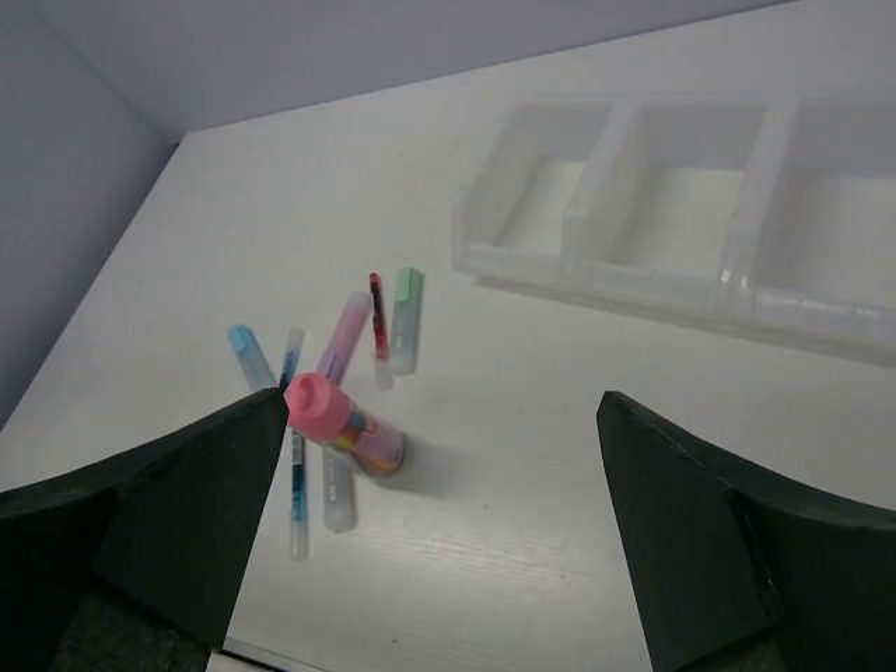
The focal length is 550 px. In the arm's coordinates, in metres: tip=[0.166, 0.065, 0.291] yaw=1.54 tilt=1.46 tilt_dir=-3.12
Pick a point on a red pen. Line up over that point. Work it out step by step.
Red pen: pixel (381, 350)
Spot straight below the gripper: (616, 572)
Offset right in the picture ≈ -0.194 m
Offset up in the picture ≈ 0.210 m
Picture right, in the arm's axes = (cos(yaw), sin(yaw)) = (cos(1.54), sin(1.54)) = (0.031, 1.000)
Picture up, in the arm's axes = (-sin(yaw), cos(yaw)) = (-1.000, 0.031)
Move = offset right * picture right + offset up * picture up = -0.194 * (0.031, 1.000) + 0.210 * (-1.000, 0.031) = (-0.216, -0.187) m
Target = tip + move = (0.166, 0.065) + (-0.216, -0.187) = (-0.050, -0.122) m
Length of the move = sqrt((-0.216)^2 + (-0.187)^2) = 0.286 m
Lined up already (within 0.02 m)? 0.286 >= 0.02, so no
